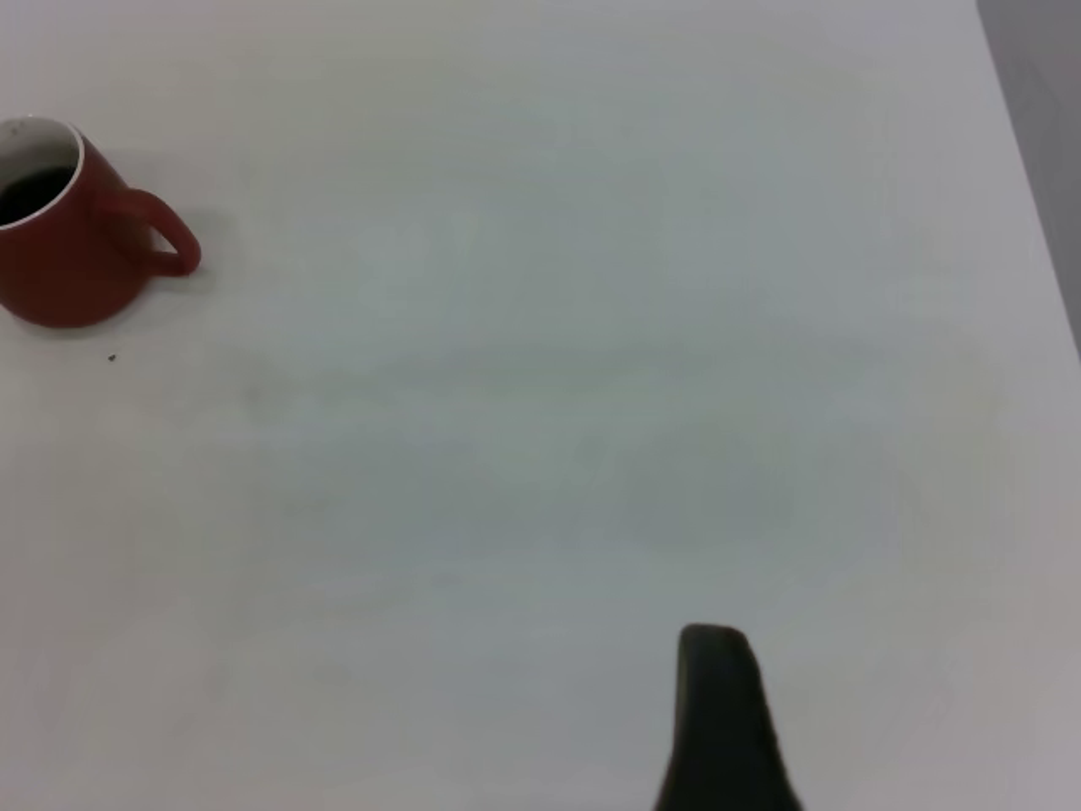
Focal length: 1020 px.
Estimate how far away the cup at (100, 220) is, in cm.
56.1
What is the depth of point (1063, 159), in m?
0.803
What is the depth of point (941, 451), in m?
0.520
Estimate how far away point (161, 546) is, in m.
0.511
